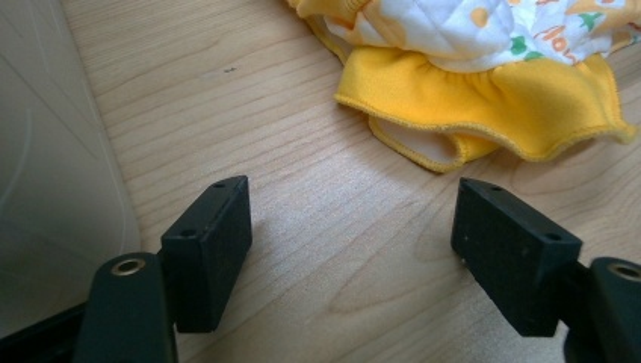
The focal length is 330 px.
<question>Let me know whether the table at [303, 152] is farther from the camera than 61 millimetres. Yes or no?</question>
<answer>yes</answer>
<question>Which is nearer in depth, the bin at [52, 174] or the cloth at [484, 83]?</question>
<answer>the bin</answer>
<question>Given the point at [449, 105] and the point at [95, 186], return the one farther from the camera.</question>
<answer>the point at [449, 105]</answer>
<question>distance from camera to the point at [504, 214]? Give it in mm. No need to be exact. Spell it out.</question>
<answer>seventy-one millimetres</answer>
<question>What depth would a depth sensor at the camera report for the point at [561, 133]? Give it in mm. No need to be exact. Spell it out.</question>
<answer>ninety-three millimetres</answer>
